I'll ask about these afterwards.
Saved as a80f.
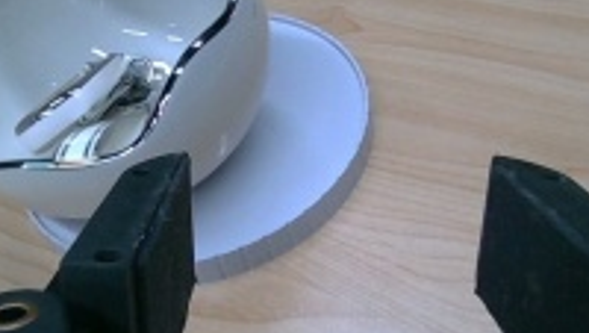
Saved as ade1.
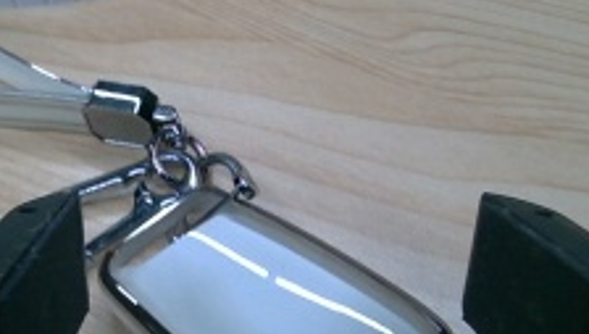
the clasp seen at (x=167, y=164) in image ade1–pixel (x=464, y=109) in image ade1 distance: 83 mm
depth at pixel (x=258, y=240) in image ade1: 123 mm
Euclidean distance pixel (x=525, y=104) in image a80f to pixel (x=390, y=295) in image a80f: 118 mm
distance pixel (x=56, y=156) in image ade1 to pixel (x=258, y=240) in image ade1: 63 mm
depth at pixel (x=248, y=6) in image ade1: 185 mm
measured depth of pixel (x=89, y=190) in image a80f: 218 mm
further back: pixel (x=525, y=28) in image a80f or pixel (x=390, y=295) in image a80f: pixel (x=525, y=28) in image a80f
